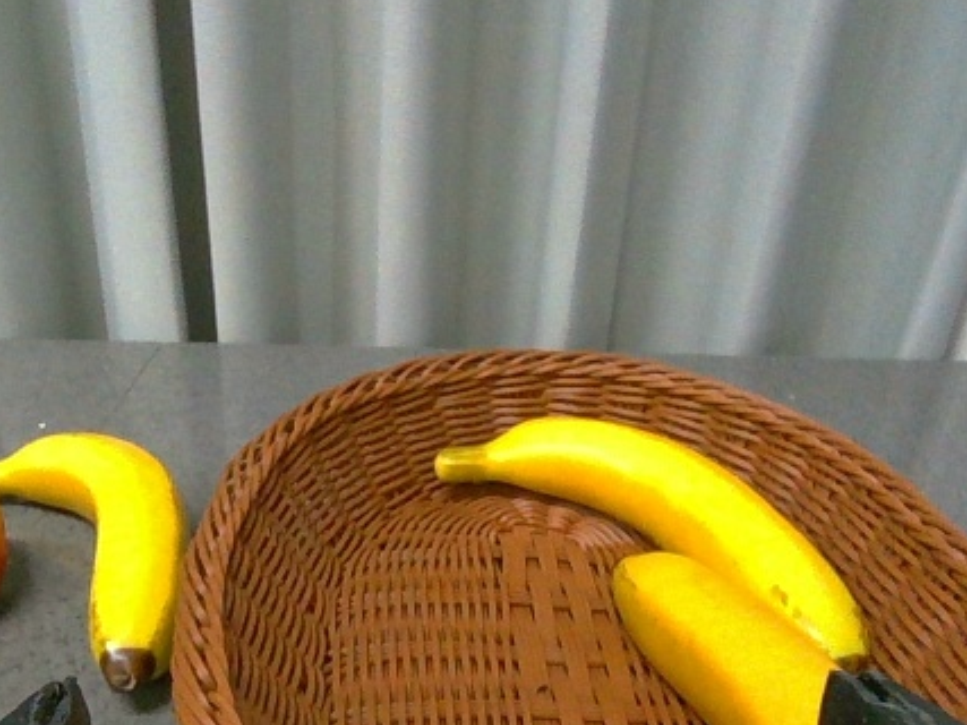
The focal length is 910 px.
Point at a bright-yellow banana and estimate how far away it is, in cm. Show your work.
Location: (626, 472)
Edge pixels: (500, 433), (849, 591)
Apparent size = √((849 - 500)² + (591 - 433)²) = 383 px
Real size ≈ 15.8 cm
Distance from the camera = focal length × real size / apparent size = 910 × 15.8 / 383 = 37.5 cm
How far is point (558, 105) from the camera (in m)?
0.58
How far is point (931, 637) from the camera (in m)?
0.30
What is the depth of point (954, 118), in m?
0.57
